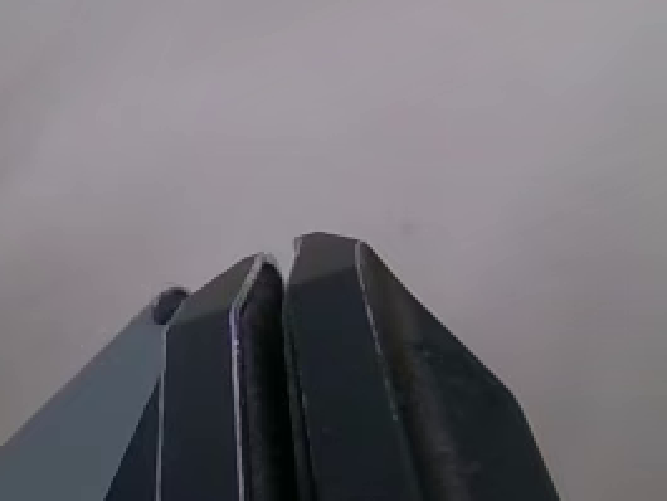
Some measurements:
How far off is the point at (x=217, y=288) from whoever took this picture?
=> Around 8.9 centimetres.
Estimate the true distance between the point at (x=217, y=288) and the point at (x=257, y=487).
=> Around 2.7 centimetres.
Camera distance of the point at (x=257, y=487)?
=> Around 6.5 centimetres.
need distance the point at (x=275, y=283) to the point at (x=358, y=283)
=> Around 1.3 centimetres.
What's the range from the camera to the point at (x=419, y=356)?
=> Around 7.3 centimetres.
